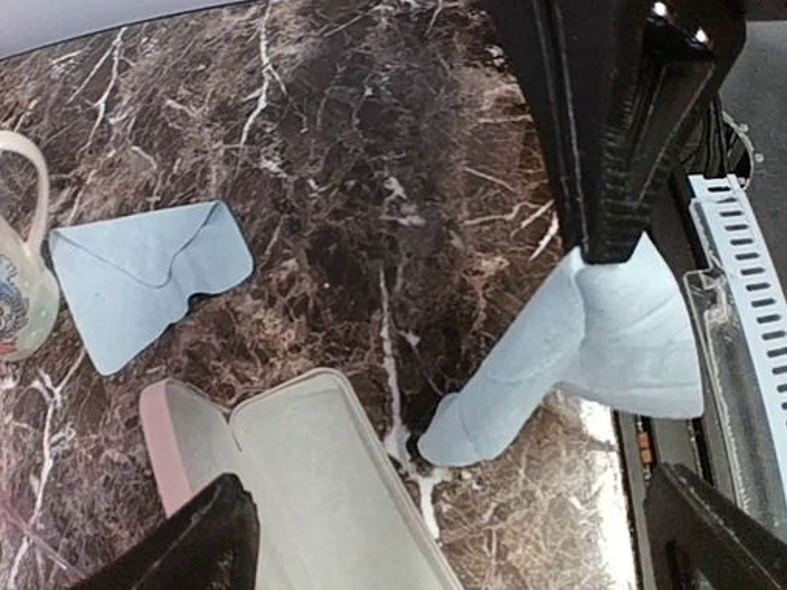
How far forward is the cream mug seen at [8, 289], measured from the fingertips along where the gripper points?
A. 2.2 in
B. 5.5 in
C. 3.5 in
B. 5.5 in
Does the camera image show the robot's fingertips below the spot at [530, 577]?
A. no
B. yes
A. no
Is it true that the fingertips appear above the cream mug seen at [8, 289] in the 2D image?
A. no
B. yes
A. no
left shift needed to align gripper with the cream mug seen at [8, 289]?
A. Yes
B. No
A. Yes
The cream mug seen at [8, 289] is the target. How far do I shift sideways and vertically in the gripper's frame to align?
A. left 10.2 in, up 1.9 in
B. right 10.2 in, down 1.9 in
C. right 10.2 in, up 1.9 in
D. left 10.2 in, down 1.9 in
D. left 10.2 in, down 1.9 in
